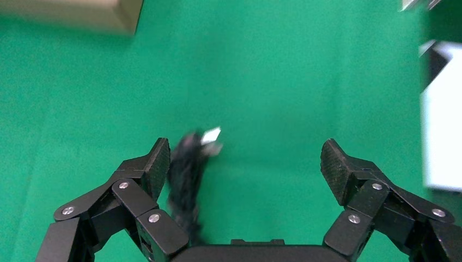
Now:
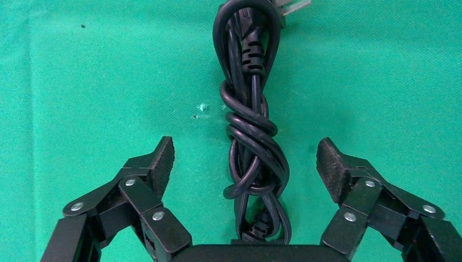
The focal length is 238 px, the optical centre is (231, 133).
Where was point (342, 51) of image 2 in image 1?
[259, 170]
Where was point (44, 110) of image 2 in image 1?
[49, 203]
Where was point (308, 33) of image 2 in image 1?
[238, 159]
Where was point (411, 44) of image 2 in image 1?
[298, 168]
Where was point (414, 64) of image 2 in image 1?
[302, 179]
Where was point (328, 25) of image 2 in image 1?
[250, 155]
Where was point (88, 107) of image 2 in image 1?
hidden
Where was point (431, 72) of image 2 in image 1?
[312, 184]
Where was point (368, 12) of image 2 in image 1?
[272, 149]
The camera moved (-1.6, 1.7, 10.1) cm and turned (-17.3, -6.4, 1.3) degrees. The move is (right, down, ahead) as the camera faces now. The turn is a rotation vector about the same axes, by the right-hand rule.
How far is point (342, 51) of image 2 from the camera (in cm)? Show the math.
Match in image 1: (259, 170)
Lens distortion: small
Corrected for the turn = (259, 170) rotated by (17.3, 6.4, -1.3) degrees = (287, 97)
Disparity in x = 287 - 342 = -55 px
Pixels from centre = 287 - 231 = 56 px
Depth = (focal length * move right - pixels from centre * move ahead) / disparity = (238 * (-1.6) - 56 * 10.1) / (-55) = (-380.8 - 565.6) / (-55) = -946.4 / (-55) = 17.2 cm
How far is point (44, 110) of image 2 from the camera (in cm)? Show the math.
Match in image 1: (49, 203)
Lens distortion: small
Corrected for the turn = (49, 203) rotated by (17.3, 6.4, -1.3) degrees = (95, 130)
Disparity in x = 95 - 44 = 51 px
Pixels from centre = 95 - 231 = -136 px
Depth = (focal length * move right - pixels from centre * move ahead) / disparity = (238 * (-1.6) - (-136) * 10.1) / 51 = (-380.8 - (-1373.6)) / 51 = 992.8 / 51 = 19.5 cm
